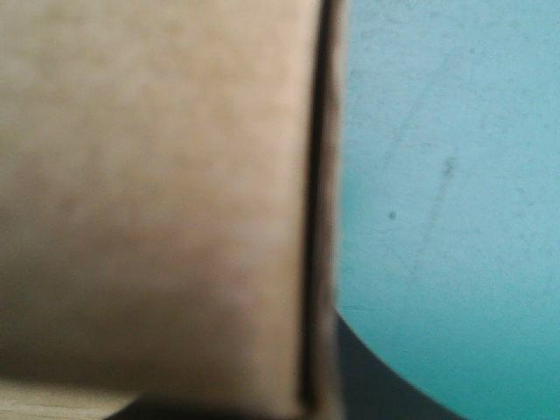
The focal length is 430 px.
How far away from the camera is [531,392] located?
0.24 m

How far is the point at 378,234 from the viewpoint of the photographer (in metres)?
0.23

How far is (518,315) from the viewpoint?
23.4cm

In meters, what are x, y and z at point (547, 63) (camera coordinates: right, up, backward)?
(0.132, 0.062, -0.214)

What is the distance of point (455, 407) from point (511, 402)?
1.23 inches

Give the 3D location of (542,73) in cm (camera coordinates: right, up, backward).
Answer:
(13.0, 5.7, -21.5)

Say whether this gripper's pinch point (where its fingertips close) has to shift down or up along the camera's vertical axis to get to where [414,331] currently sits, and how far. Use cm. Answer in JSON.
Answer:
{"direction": "down", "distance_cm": 4.5}

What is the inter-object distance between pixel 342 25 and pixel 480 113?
3.22 inches

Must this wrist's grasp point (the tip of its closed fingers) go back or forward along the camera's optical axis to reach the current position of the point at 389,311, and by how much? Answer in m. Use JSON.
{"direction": "forward", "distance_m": 0.112}

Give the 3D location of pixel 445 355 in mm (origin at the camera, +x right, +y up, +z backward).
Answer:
(91, -91, -238)

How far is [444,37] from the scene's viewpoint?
21.3 cm

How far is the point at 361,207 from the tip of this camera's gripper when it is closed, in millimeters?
114

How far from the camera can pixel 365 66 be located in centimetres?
21.6

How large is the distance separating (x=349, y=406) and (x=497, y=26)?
0.687 ft

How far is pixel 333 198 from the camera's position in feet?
0.74

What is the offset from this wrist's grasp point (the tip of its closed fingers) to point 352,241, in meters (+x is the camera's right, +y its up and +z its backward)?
(0.037, 0.004, -0.107)

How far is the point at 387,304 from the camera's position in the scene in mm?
234

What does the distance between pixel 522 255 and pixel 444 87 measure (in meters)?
0.10

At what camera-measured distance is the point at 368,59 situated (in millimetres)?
215

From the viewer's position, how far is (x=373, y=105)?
8.60 inches

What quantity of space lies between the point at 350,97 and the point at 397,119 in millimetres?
26
